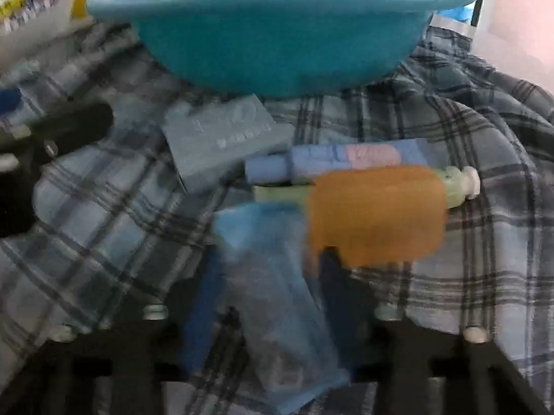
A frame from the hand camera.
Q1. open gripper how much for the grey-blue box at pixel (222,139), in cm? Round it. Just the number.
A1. 6

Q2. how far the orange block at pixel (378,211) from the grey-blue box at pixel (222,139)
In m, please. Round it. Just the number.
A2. 0.09

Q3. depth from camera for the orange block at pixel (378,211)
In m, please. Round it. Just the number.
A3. 0.12

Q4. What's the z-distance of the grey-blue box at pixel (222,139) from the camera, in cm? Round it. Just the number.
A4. 17

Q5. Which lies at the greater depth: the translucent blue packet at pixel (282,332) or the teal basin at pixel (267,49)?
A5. teal basin

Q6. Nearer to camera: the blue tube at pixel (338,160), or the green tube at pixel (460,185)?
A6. green tube

